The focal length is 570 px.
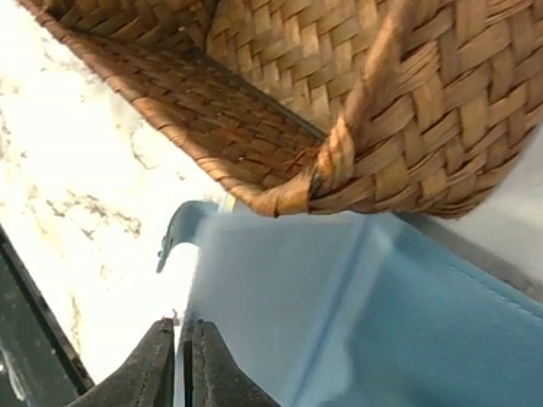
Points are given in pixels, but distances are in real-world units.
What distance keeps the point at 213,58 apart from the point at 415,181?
147mm

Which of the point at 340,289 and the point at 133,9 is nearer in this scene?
the point at 340,289

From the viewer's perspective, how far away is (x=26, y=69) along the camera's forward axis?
0.418 m

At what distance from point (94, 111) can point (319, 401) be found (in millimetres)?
227

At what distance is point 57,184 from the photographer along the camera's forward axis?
380 mm

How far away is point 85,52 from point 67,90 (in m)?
0.194

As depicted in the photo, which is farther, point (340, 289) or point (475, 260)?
point (340, 289)

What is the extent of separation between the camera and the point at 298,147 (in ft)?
0.627

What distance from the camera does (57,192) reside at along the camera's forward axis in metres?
0.380

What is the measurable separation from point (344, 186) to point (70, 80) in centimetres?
29.3

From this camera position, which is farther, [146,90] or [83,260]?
[83,260]

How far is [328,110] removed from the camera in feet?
0.704

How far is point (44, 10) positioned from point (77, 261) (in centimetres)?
18.9

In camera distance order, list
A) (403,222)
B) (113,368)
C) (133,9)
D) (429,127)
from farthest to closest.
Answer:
(113,368)
(133,9)
(403,222)
(429,127)

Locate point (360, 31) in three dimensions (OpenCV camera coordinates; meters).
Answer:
(0.030, -0.059, 0.206)

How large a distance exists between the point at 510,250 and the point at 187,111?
0.103 meters

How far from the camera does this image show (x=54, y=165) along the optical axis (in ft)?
1.259

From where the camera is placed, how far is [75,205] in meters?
0.360

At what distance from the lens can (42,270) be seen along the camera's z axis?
39.9 centimetres

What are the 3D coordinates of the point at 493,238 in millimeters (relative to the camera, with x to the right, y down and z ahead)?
(64, 11, 173)

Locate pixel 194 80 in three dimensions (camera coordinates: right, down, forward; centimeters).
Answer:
(-3.0, -4.7, 22.0)

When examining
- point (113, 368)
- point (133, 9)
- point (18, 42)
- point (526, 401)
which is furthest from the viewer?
point (18, 42)

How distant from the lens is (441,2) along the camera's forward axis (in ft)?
0.358
